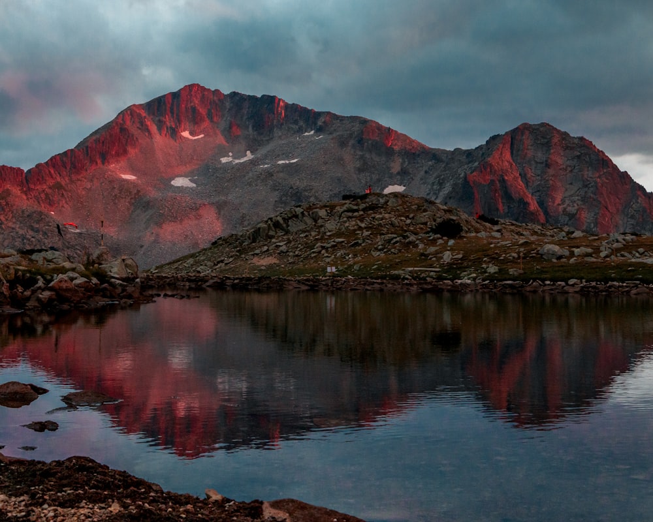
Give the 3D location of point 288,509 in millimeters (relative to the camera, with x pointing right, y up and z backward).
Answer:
(-713, -4719, -11172)

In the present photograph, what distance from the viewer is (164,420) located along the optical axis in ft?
61.8

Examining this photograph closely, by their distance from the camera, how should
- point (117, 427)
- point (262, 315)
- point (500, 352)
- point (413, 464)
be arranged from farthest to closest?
1. point (262, 315)
2. point (500, 352)
3. point (117, 427)
4. point (413, 464)

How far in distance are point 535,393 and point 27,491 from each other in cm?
1760

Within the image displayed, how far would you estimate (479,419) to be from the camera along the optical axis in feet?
61.3

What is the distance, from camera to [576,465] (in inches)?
562

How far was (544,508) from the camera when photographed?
11961 mm

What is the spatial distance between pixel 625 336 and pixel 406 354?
17111 millimetres

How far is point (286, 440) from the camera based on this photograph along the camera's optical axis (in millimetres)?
16484

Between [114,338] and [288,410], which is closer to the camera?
[288,410]

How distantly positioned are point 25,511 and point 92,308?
6219cm

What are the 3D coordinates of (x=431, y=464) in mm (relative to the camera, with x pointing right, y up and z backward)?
(2563, -4989, -14383)

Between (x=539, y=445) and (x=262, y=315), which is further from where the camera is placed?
(x=262, y=315)

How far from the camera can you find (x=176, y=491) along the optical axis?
42.2ft

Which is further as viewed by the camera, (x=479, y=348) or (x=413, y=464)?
(x=479, y=348)

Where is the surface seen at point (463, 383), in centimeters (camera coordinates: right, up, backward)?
(566, -509, -2434)

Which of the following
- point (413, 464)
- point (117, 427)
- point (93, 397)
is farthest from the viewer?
point (93, 397)

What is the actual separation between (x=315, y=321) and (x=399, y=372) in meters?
25.1

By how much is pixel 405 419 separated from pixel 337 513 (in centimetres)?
776

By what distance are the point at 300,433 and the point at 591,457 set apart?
7843 mm

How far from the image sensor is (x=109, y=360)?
31.4 metres

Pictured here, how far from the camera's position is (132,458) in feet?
49.5

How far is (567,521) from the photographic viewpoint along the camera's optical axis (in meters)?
11.4
